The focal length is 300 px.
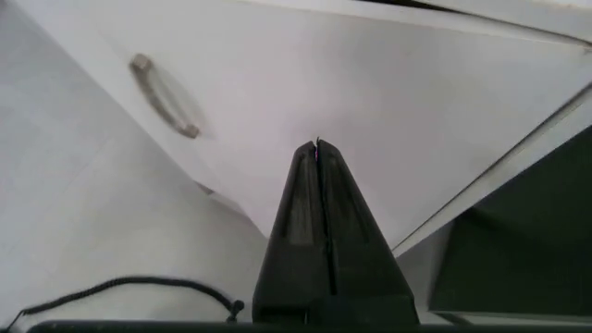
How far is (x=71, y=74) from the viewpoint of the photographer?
1.19m

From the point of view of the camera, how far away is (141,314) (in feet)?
2.64

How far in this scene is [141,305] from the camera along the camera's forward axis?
0.81 m

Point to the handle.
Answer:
(154, 96)

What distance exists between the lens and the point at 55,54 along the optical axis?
4.079 feet

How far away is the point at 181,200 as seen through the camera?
920 mm

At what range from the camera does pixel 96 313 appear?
31.49 inches
